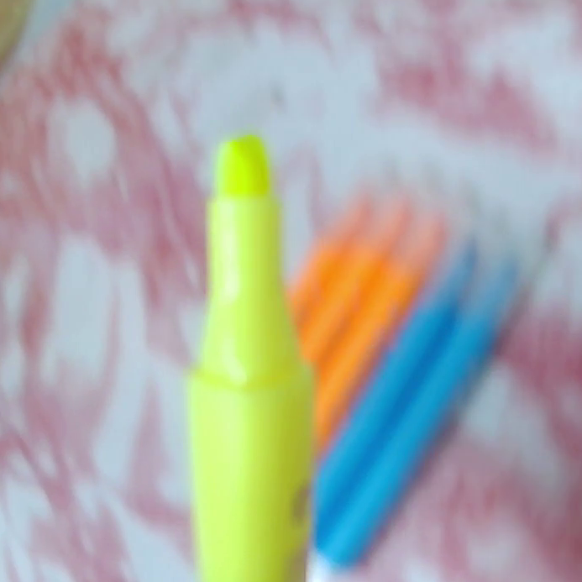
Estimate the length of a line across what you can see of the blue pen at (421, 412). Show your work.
Actual size ≈ 1.3 cm
Endpoints: (407, 403), (442, 426)
Size in pixels = √((442 - 407)² + (426 - 403)²) = 42 px
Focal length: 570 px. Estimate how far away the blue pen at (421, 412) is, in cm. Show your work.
Depth = focal length · actual size / size in pixels = 570 · 1.3 / 42 = 17.6 cm
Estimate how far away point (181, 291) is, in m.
0.250
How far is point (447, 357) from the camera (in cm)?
17.1
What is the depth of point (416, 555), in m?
0.175
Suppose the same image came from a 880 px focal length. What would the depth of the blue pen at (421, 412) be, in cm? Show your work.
Depth = focal length · actual size / size in pixels = 880 · 1.3 / 42 = 27.2 cm
